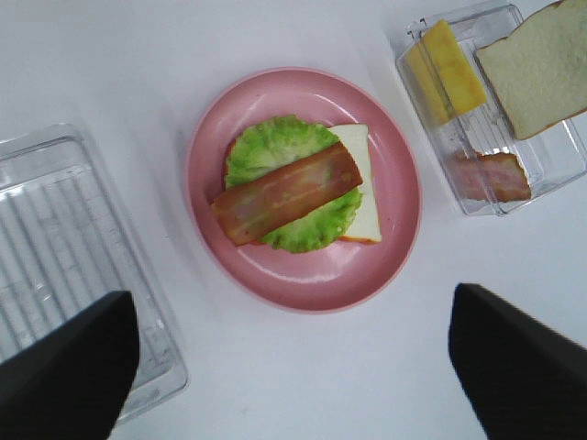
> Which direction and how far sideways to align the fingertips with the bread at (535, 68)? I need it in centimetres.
Right: 24.2 cm.
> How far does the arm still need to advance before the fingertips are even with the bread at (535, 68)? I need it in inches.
14.0 in.
